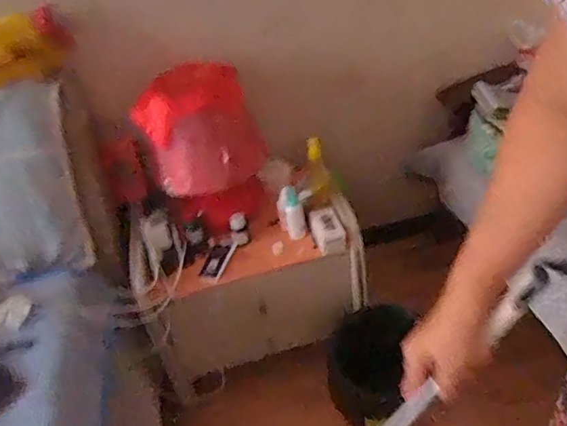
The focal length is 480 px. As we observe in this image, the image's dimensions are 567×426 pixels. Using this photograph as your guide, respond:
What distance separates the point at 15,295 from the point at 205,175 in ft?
1.518

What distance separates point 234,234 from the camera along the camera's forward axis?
1138 millimetres

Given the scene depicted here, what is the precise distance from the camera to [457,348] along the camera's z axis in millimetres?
470

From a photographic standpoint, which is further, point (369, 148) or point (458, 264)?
point (369, 148)

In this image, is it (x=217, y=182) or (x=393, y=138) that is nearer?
(x=217, y=182)

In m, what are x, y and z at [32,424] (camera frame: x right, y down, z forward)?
(-0.459, 0.387, 0.877)

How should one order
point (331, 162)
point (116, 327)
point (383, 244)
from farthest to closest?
point (383, 244)
point (331, 162)
point (116, 327)

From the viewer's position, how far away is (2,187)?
3.552 ft

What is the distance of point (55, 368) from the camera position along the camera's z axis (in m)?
0.924

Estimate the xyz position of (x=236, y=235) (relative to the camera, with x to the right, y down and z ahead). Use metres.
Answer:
(-0.113, 0.054, 1.139)

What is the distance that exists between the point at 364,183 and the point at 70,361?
3.026ft

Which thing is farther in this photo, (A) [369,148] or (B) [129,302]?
(A) [369,148]

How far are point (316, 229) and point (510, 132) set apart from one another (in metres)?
0.682

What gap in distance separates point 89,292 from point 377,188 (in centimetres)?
88.1

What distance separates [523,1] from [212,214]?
0.936 metres

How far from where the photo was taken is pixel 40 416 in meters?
0.892

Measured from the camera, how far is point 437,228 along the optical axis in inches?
65.04

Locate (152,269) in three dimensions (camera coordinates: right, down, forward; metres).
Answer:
(-0.303, 0.131, 1.105)

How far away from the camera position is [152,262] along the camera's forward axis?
3.657 feet

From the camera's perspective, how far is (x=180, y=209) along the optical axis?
1154 millimetres

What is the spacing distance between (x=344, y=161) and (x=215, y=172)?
39.8 cm

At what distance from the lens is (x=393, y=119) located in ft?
4.321

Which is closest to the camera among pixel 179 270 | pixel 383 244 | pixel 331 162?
pixel 179 270
